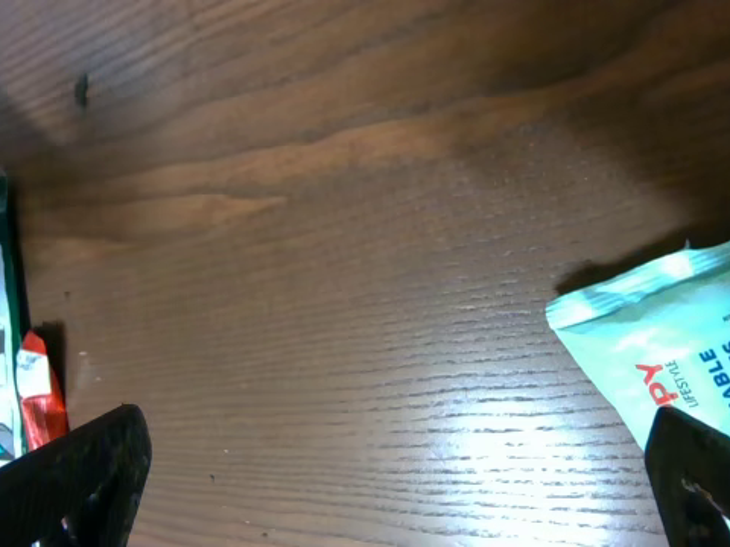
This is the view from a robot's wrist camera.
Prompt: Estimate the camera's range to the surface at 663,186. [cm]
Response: I'd estimate 14.8 centimetres.

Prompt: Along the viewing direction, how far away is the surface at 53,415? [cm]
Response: About 30.1 centimetres.

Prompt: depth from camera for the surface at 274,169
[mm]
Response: About 214 millimetres.

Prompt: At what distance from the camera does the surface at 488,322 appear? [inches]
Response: Looks like 7.1 inches.

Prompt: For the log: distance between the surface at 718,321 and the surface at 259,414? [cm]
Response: 18.9 centimetres

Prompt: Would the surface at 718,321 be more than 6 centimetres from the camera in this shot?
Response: yes

